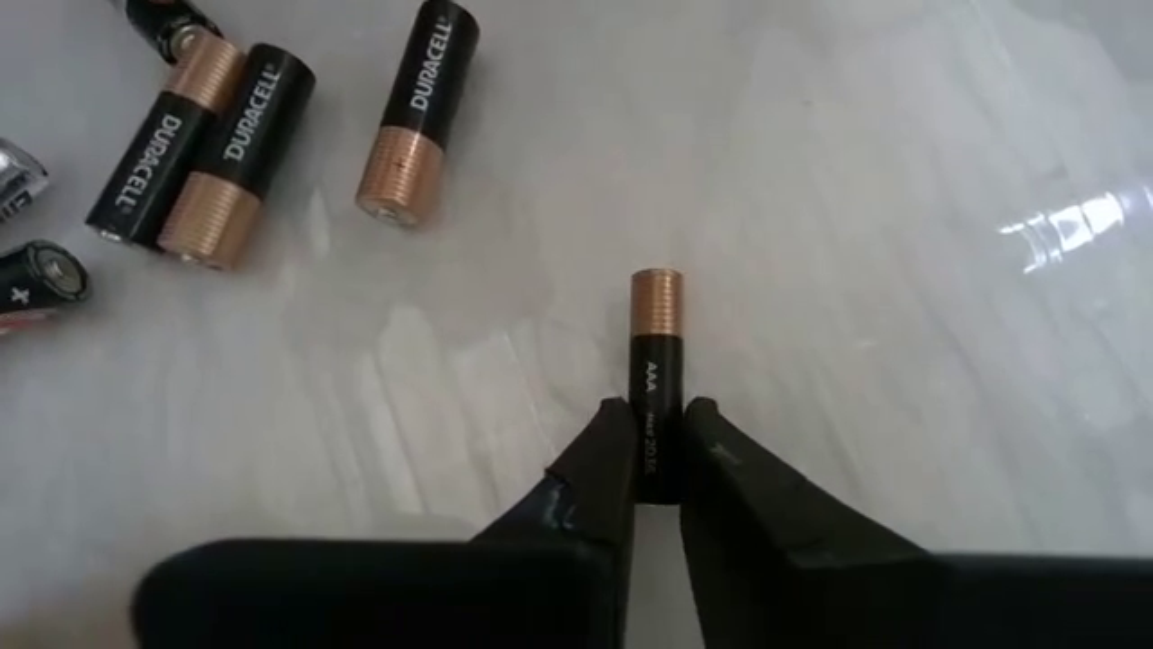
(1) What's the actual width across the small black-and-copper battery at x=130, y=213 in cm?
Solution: 1.2
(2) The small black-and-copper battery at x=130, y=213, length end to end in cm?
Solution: 4.8
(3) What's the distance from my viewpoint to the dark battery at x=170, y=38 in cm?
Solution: 12.8
